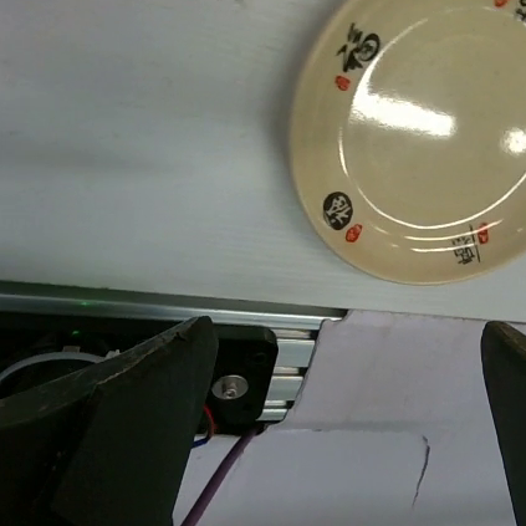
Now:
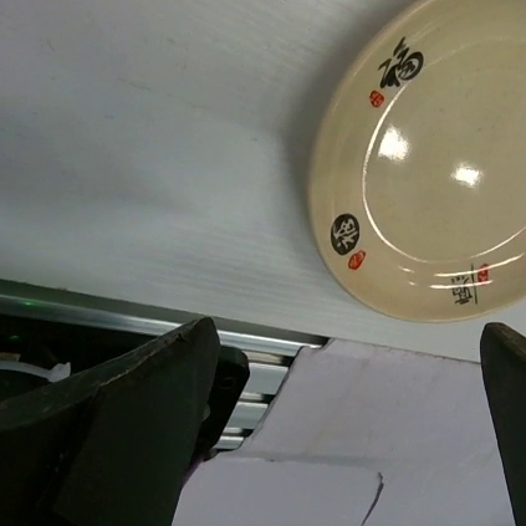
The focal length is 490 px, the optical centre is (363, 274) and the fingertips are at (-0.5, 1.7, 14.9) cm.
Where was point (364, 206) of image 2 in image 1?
[352, 182]
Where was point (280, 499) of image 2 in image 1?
[333, 466]
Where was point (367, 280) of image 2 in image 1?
[367, 251]
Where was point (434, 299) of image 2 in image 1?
[438, 261]
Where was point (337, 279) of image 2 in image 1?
[337, 253]
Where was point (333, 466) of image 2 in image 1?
[377, 432]
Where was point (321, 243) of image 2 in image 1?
[314, 221]
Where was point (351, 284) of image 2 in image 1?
[352, 256]
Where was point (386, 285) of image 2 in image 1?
[387, 254]
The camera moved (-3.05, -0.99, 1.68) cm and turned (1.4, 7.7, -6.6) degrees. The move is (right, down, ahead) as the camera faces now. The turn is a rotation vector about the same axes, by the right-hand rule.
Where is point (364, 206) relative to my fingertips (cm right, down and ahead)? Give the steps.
In image 1: (352, 182)
Lens distortion: small
With the camera's turn undone = (352, 182) rotated by (-1.4, -7.7, 6.6) degrees = (296, 189)
Disparity in x = 296 - 364 = -68 px
Pixels from centre = 296 - 363 = -67 px
Depth = (focal length × move right - pixels from centre × move ahead) / disparity = (490 × (-3.05) - (-67) × 1.68) / (-68) = (-1494.5 - (-112.56)) / (-68) = -1381.94 / (-68) = 20.3 cm
Right of the camera = (x - centre x) × depth / focal length = (364 - 363) × 20.3 / 490 = 0.0 cm
Down from the camera = (y - centre y) × depth / focal length = (206 - 274) × 20.3 / 490 = -2.8 cm
Offset = (right, down, depth) - fingertips = (0.0, -2.8, 20.3) - (-0.5, 1.7, 14.9) = (0.5, -4.5, 5.4) cm
Between the fingers? no
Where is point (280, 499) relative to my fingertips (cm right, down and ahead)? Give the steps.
In image 1: (333, 466)
Lens distortion: small
With the camera's turn undone = (333, 466) rotated by (-1.4, -7.7, 6.6) degrees = (242, 475)
Disparity in x = 242 - 280 = -38 px
Pixels from centre = 242 - 363 = -121 px
Depth = (focal length × move right - pixels from centre × move ahead) / disparity = (490 × (-3.05) - (-121) × 1.68) / (-38) = (-1494.5 - (-203.28)) / (-38) = -1291.22 / (-38) = 34.0 cm
Right of the camera = (x - centre x) × depth / focal length = (280 - 363) × 34.0 / 490 = -5.8 cm
Down from the camera = (y - centre y) × depth / focal length = (499 - 274) × 34.0 / 490 = 15.6 cm
Offset = (right, down, depth) - fingertips = (-5.8, 15.6, 34.0) - (-0.5, 1.7, 14.9) = (-5.3, 13.9, 19.1) cm
Between the fingers? no
